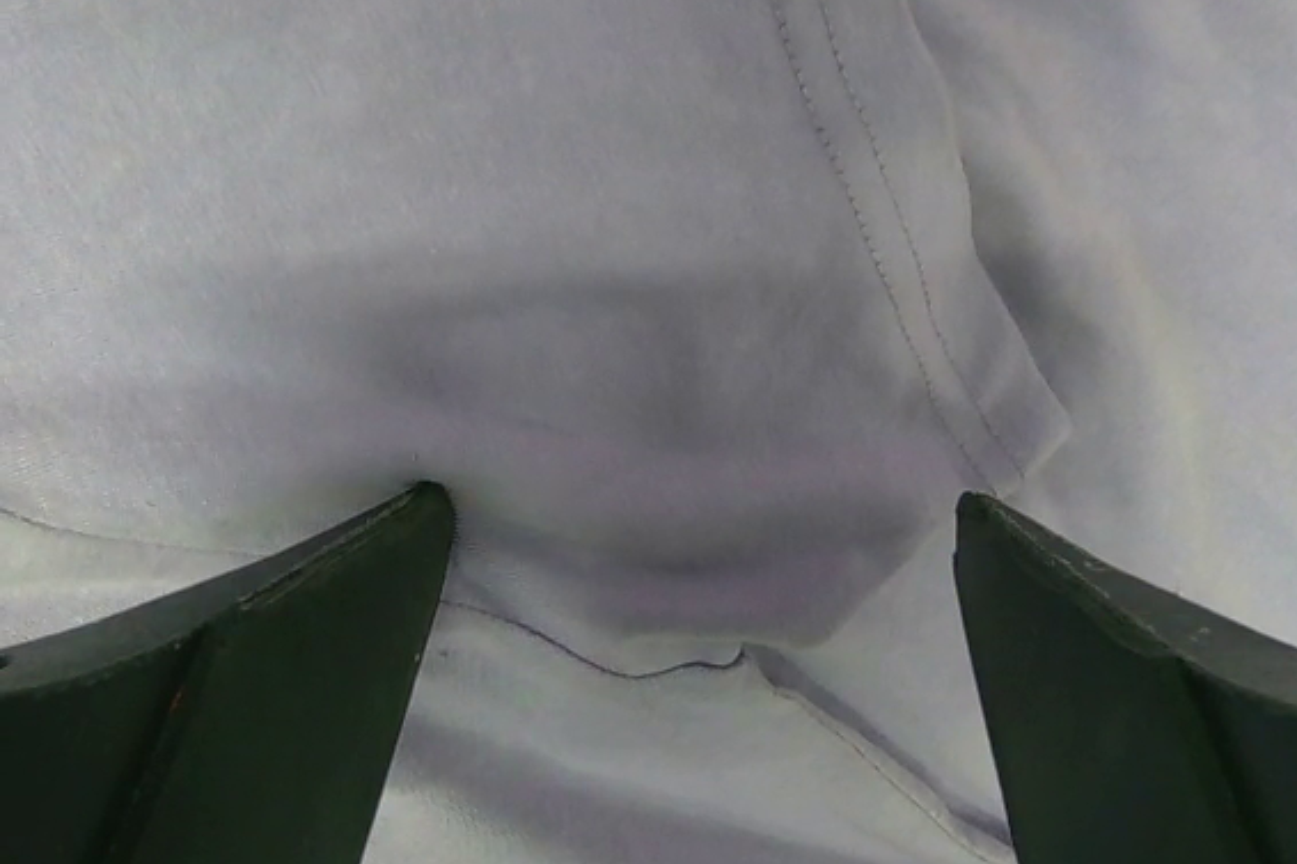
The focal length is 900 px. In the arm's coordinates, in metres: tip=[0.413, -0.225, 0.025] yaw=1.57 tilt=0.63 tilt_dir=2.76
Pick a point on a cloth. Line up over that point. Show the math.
Cloth: at (729, 207)
Spot straight below the gripper: (678, 479)
Error right in the image ≈ 0.009 m
Error up in the image ≈ 0.048 m
Image right, in the arm's axes = (cos(yaw), sin(yaw)) = (cos(1.57), sin(1.57)) = (0.001, 1.000)
Image up, in the arm's axes = (-sin(yaw), cos(yaw)) = (-1.000, 0.001)
Move = error right · image right + error up · image up = 0.009 · (0.001, 1.000) + 0.048 · (-1.000, 0.001) = (-0.048, 0.009) m
Goal = tip + move = (0.413, -0.225) + (-0.048, 0.009) = (0.365, -0.216) m
Distance to move = √((-0.048)² + 0.009²) = 0.049 m
Lined up before the move (within 0.02 m)? 0.049 ≥ 0.02, so no
